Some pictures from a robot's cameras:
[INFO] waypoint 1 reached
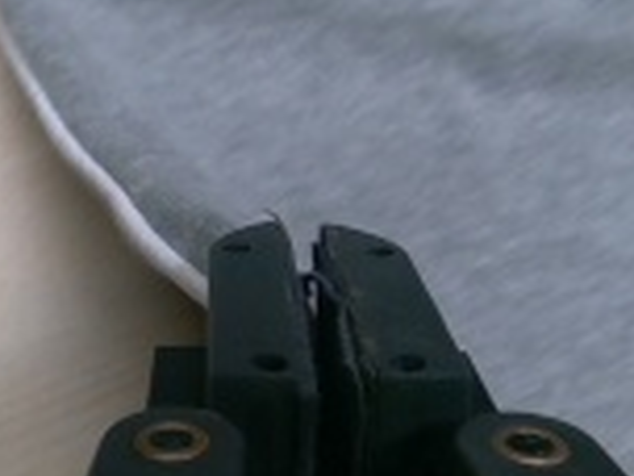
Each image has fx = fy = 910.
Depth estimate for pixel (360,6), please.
0.176 metres
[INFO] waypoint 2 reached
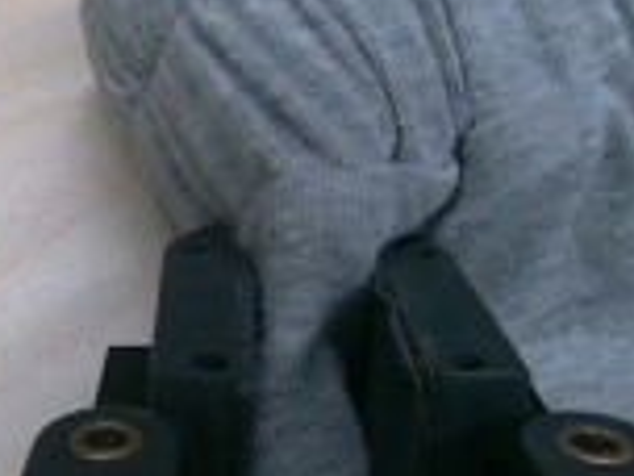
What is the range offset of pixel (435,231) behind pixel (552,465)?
0.037 metres
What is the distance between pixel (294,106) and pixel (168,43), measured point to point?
0.016 metres
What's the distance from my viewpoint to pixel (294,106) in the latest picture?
0.096 metres
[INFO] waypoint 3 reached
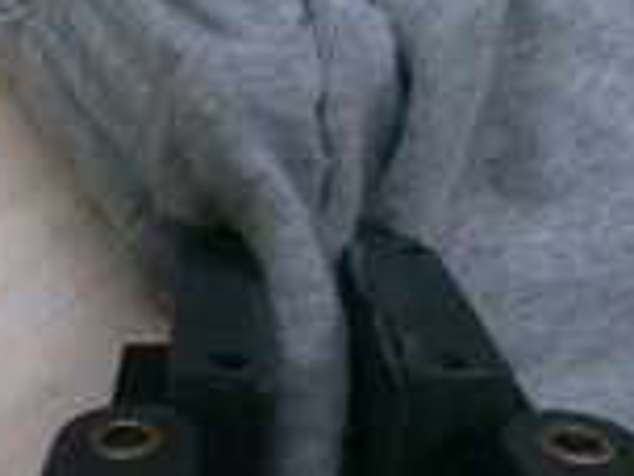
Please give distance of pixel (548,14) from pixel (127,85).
0.052 metres
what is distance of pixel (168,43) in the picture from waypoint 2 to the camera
0.098 metres
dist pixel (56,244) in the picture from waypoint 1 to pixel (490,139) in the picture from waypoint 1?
0.083 metres
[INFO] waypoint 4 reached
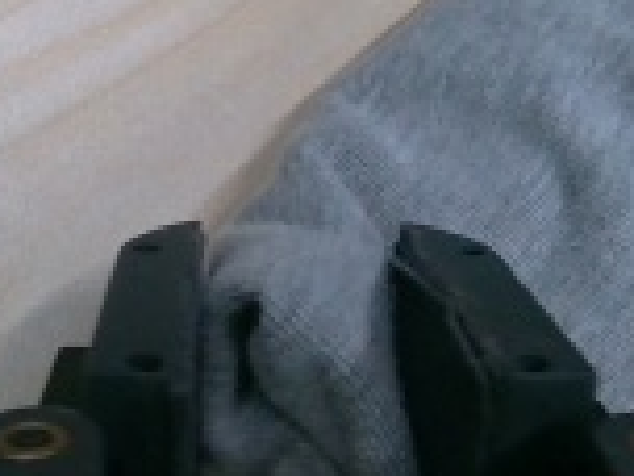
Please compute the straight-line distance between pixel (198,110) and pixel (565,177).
0.052 metres
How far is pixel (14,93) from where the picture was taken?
0.123 metres
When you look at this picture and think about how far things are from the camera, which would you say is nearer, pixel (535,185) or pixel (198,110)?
Pixel (535,185)
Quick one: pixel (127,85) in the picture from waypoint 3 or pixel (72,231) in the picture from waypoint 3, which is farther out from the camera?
Pixel (72,231) in the picture from waypoint 3
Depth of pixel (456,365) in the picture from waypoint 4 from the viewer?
0.078 metres
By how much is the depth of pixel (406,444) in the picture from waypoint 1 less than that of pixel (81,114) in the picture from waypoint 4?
0.044 metres
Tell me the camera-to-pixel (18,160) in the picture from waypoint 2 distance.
0.126 metres
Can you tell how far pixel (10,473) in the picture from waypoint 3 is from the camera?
0.102 metres
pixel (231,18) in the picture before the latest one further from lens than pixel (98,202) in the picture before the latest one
Nope
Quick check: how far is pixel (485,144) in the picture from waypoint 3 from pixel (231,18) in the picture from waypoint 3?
0.034 metres
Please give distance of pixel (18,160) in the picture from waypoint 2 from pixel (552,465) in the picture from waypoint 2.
0.087 metres
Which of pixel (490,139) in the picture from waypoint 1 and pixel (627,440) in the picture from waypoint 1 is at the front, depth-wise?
Pixel (627,440) in the picture from waypoint 1
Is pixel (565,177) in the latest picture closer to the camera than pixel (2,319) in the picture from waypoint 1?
Yep
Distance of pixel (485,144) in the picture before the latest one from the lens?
0.109 metres
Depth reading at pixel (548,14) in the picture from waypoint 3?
0.113 metres
